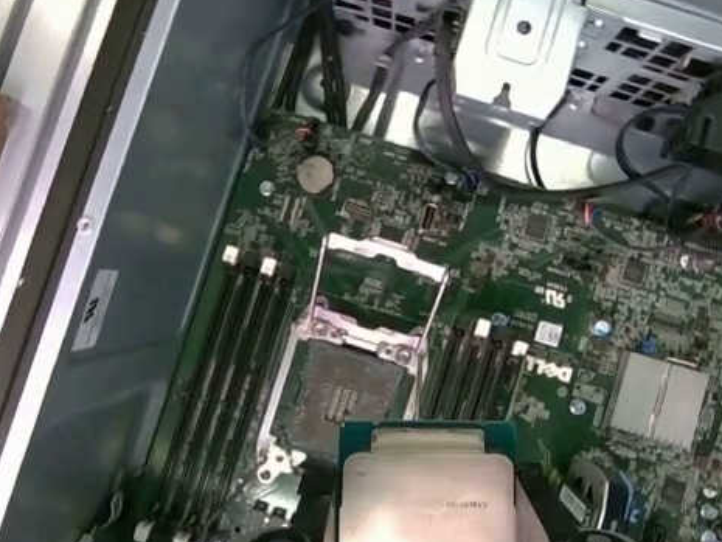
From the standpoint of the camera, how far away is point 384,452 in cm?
15.5

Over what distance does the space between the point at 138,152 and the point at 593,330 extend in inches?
9.53

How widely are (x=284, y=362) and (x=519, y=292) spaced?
0.430 ft

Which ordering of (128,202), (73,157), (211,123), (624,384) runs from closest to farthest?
(73,157), (128,202), (211,123), (624,384)

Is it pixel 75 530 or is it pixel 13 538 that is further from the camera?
pixel 75 530

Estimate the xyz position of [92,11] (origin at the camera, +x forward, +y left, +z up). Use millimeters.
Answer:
(366, 160, 154)

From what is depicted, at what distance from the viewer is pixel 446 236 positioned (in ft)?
1.09

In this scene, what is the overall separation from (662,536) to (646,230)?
0.529 feet

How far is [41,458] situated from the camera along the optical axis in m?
0.23

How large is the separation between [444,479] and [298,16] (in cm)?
25.7

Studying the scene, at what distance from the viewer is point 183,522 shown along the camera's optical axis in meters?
0.33

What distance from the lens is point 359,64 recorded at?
0.36 m

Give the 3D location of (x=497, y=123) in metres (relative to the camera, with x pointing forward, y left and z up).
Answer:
(0.348, -0.079, 0.085)

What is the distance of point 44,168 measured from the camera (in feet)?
1.20

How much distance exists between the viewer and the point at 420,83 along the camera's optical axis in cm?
35.0

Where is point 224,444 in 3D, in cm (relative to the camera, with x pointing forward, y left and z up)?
(33.4, 7.2, -9.2)

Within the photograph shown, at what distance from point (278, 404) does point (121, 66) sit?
0.649 feet

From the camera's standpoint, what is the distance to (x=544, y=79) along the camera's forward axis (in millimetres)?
252

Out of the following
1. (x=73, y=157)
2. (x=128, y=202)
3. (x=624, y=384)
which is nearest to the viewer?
(x=73, y=157)

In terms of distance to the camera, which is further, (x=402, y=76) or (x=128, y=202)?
(x=402, y=76)

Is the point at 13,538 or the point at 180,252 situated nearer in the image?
the point at 13,538

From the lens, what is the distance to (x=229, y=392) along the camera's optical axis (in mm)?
331
